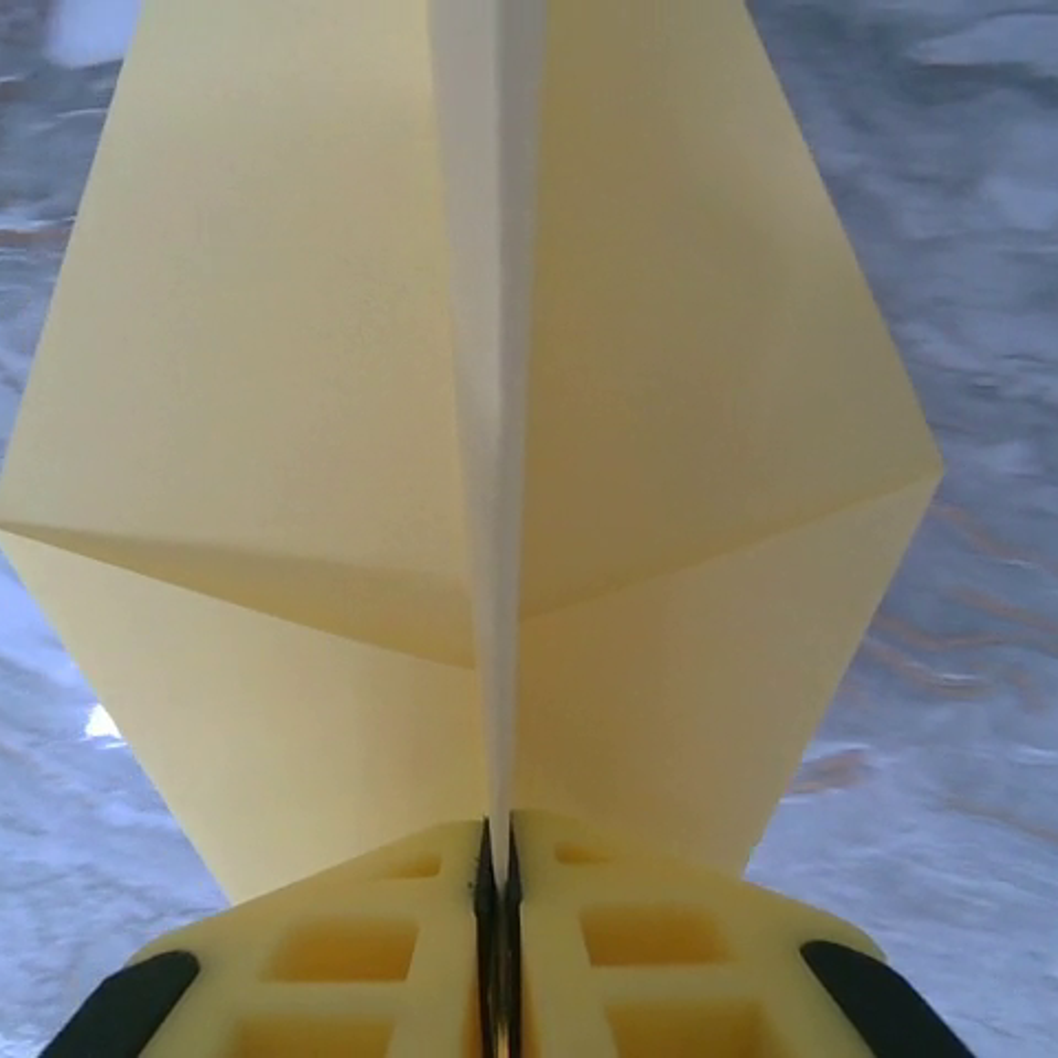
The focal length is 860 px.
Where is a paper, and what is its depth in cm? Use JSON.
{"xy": [472, 463], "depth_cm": 10.3}
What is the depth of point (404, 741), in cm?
10.5
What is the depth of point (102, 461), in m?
0.11
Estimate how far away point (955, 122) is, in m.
0.11
